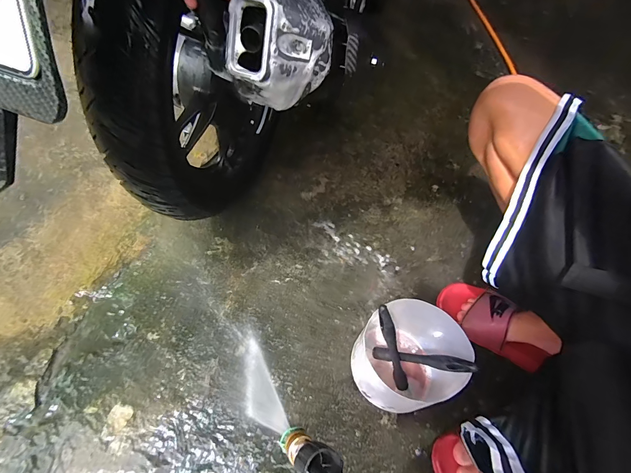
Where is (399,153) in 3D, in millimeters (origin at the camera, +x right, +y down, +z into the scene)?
(236, -234, 887)

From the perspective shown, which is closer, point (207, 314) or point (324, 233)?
point (207, 314)

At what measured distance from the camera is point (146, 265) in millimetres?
653

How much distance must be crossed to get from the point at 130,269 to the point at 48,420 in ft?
0.895

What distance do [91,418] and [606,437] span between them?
2.169 ft

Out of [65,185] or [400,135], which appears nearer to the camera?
[65,185]

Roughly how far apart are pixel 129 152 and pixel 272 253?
1.190 ft

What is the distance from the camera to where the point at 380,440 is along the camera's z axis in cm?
52.2

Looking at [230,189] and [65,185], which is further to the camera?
[65,185]

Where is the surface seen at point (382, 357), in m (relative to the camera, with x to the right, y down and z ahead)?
(0.116, 0.208, 0.539)

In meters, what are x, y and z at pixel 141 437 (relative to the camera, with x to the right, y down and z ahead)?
(-0.272, 0.314, 0.491)

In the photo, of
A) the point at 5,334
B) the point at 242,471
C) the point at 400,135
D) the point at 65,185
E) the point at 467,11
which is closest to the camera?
the point at 242,471

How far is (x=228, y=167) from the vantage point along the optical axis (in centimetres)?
64.6

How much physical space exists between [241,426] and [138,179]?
0.412 meters

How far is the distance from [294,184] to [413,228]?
31.4cm

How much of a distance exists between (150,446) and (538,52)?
5.957 feet

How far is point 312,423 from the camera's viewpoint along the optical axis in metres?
0.521

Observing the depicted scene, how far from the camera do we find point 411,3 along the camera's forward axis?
120.9 centimetres

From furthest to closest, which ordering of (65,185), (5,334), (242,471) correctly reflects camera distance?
1. (65,185)
2. (5,334)
3. (242,471)

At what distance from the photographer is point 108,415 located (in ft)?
1.660

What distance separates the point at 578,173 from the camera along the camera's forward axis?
0.416 metres

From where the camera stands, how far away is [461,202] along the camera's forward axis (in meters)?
0.808

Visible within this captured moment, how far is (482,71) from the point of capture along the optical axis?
1.158 m
